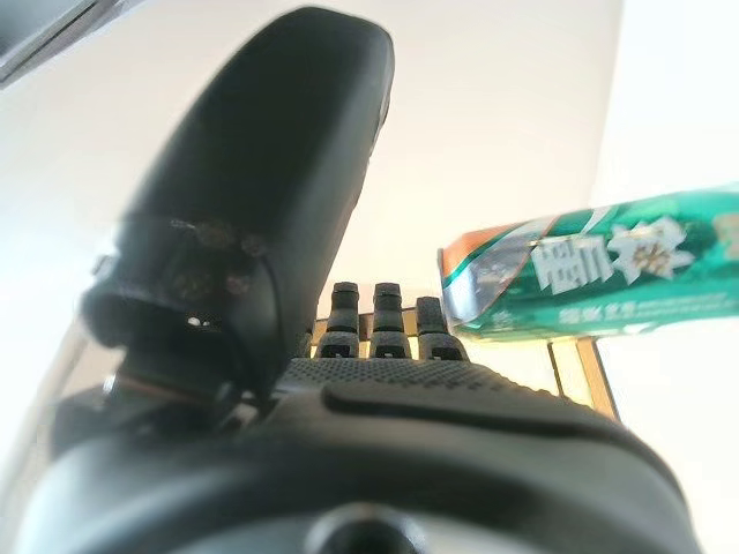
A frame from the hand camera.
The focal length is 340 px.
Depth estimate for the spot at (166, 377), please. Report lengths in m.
around 0.053 m
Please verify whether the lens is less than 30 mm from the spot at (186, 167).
no
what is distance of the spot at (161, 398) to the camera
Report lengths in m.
around 0.053 m
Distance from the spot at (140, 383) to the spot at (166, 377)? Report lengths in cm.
around 0.4 cm
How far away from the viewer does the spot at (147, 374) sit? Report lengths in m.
around 0.053 m
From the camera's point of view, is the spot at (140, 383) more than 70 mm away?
no
